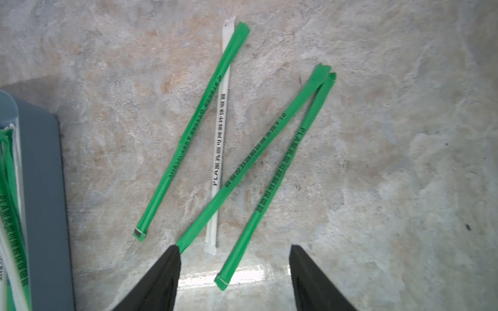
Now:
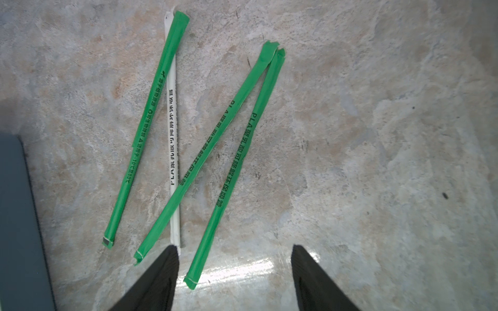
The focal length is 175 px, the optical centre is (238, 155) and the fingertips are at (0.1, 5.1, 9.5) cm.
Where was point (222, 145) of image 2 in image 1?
[266, 153]
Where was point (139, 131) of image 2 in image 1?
[188, 129]
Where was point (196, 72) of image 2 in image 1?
[249, 81]
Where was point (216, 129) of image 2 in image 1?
[265, 138]
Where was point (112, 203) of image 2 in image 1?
[149, 195]
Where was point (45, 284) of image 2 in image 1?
[67, 269]
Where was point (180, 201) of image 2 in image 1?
[222, 202]
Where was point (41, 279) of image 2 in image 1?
[64, 264]
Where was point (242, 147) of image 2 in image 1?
[288, 158]
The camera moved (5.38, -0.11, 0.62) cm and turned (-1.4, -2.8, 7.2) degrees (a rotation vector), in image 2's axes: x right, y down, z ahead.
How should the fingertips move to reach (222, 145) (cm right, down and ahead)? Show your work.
In image 1: (266, 153)
Lens distortion: small
Without the rotation = (266, 153) rotated by (1.4, 2.8, -7.2) degrees = (274, 145)
Parallax in x = 274 - 222 = 52 px
Pixels from centre = 274 - 238 = 36 px
Depth = (focal length * move right - pixels from centre * move ahead) / parallax = (175 * 5.38 - 36 * 0.62) / 52 = (941.5 - 22.32) / 52 = 919.18 / 52 = 17.7 cm
Right of the camera = (x - centre x) * depth / focal length = (222 - 238) * 17.7 / 175 = -1.6 cm
Down from the camera = (y - centre y) * depth / focal length = (145 - 155) * 17.7 / 175 = -1.0 cm
Offset = (right, down, depth) - fingertips = (-1.6, -1.0, 17.7) - (0.1, 5.1, 9.5) = (-1.7, -6.1, 8.2) cm
Between the fingers? no
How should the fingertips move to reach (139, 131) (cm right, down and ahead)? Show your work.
In image 1: (188, 129)
Lens distortion: small
Without the rotation = (188, 129) rotated by (1.4, 2.8, -7.2) degrees = (194, 131)
Parallax in x = 194 - 139 = 55 px
Pixels from centre = 194 - 238 = -44 px
Depth = (focal length * move right - pixels from centre * move ahead) / parallax = (175 * 5.38 - (-44) * 0.62) / 55 = (941.5 - (-27.28)) / 55 = 968.78 / 55 = 17.6 cm
Right of the camera = (x - centre x) * depth / focal length = (139 - 238) * 17.6 / 175 = -10.0 cm
Down from the camera = (y - centre y) * depth / focal length = (131 - 155) * 17.6 / 175 = -2.4 cm
Offset = (right, down, depth) - fingertips = (-10.0, -2.4, 17.6) - (0.1, 5.1, 9.5) = (-10.1, -7.5, 8.1) cm
Between the fingers? no
